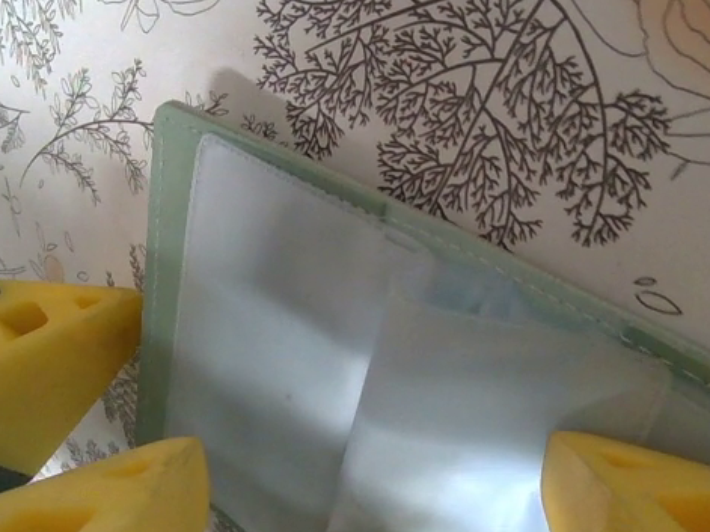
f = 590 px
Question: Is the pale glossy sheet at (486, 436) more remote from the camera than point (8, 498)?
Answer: Yes

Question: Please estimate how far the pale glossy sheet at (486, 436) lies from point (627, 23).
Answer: I'd say 67 mm.

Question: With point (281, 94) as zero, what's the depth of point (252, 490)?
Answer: About 24 mm further away.

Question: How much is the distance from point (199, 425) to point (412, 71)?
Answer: ~100 mm

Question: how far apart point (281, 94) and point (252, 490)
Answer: Best guess: 92 mm.

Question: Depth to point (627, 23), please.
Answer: Approximately 77 mm.

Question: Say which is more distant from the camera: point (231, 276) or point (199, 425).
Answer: Probably point (199, 425).

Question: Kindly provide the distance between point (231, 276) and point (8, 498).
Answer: That's roughly 60 mm.

